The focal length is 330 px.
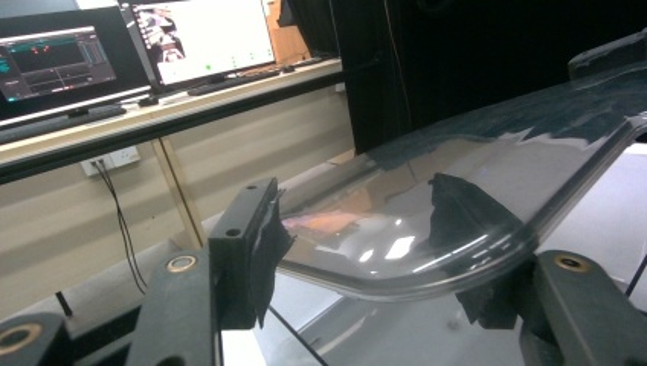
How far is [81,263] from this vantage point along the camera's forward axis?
115.0 centimetres

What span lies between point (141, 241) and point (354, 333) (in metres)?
1.26

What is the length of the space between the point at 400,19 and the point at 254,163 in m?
0.86

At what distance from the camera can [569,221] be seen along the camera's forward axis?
30.8 centimetres

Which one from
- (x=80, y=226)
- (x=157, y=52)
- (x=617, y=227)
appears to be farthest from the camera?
(x=157, y=52)

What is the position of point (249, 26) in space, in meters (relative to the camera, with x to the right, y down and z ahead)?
(-0.359, -0.768, 1.618)

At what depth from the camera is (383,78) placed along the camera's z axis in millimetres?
1390

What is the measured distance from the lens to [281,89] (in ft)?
3.67

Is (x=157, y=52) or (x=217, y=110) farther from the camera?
(x=157, y=52)

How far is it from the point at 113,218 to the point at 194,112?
548 mm

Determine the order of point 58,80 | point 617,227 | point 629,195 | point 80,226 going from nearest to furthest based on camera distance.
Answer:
point 617,227
point 629,195
point 80,226
point 58,80

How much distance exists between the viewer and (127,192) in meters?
1.19

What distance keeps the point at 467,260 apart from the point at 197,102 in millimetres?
1327

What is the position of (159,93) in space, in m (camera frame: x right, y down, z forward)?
(-0.739, -0.403, 1.489)

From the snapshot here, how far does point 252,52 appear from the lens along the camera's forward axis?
1.67 m

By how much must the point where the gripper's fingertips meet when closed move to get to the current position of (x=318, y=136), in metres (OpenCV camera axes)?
(-0.034, -0.248, 1.616)

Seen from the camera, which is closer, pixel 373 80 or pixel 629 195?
pixel 629 195

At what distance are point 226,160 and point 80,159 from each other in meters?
0.66

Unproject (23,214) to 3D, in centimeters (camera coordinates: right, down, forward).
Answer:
(-93.2, 9.9, 102.3)

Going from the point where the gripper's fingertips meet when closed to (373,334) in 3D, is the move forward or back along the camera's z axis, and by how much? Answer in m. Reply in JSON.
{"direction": "forward", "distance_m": 0.121}

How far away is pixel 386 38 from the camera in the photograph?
51.30 inches

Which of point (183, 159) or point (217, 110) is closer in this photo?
point (217, 110)

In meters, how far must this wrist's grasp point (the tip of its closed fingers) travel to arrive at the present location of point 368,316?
0.17

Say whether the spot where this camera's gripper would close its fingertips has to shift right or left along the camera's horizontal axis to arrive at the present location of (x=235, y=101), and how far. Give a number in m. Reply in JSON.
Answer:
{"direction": "left", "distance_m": 0.281}

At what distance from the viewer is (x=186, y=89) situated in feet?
5.08

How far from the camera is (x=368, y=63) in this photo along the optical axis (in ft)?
4.38

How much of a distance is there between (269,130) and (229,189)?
1.078ft
